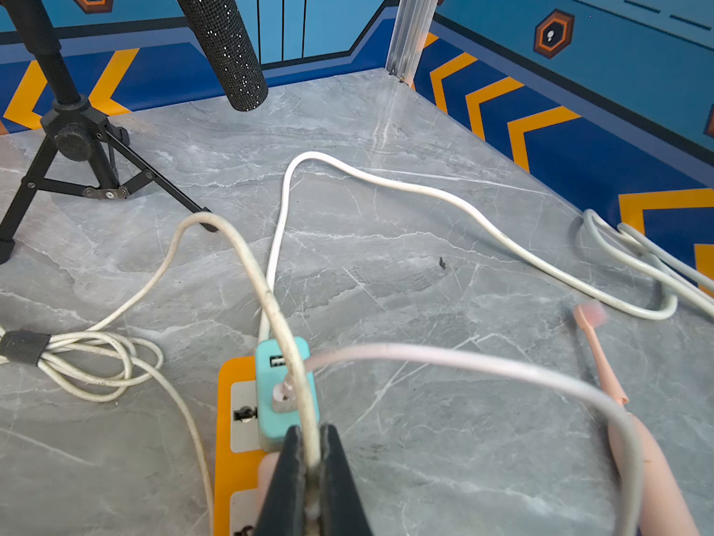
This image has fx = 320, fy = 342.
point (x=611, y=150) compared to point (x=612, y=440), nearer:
Point (x=612, y=440)
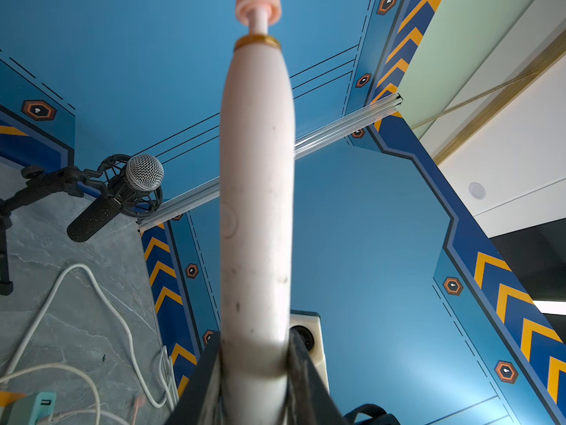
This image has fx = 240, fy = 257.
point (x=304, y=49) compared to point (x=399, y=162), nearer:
Point (x=304, y=49)
